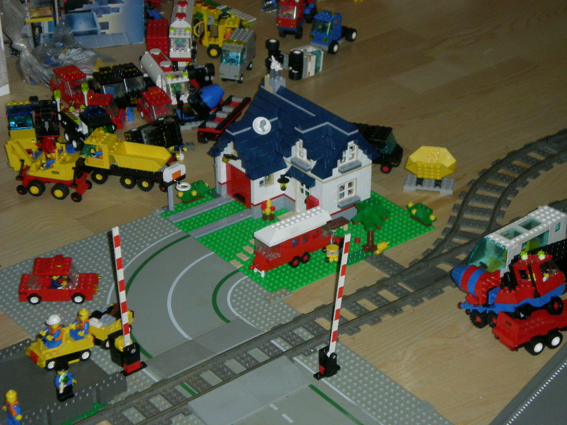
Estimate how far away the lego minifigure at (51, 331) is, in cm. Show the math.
Opposite edges: (50, 315), (50, 349)
Actual size ≈ 3.7 cm
Size in pixels = 349 - 315 = 34 px
Focal length ≈ 1420 px
Depth = focal length * actual size / size in pixels = 1420 * 3.7 / 34 = 154.5 cm
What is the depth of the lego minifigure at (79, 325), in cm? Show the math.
Opposite edges: (80, 309), (81, 339)
Actual size ≈ 3.3 cm
Size in pixels = sqrt((81 - 80)^2 + (339 - 309)^2) = 30 px
Depth = focal length * actual size / size in pixels = 1420 * 3.3 / 30 = 156.2 cm
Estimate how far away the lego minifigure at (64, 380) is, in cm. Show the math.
Opposite edges: (61, 364), (68, 399)
Actual size ≈ 3.8 cm
Size in pixels = sqrt((68 - 61)^2 + (399 - 364)^2) = 36 px
Depth = focal length * actual size / size in pixels = 1420 * 3.8 / 36 = 149.9 cm
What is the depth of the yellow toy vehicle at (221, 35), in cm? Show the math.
Opposite edges: (237, 16), (209, 57)
Actual size ≈ 7.9 cm
Size in pixels = sqrt((237 - 209)^2 + (57 - 16)^2) = 50 px
Depth = focal length * actual size / size in pixels = 1420 * 7.9 / 50 = 224.4 cm
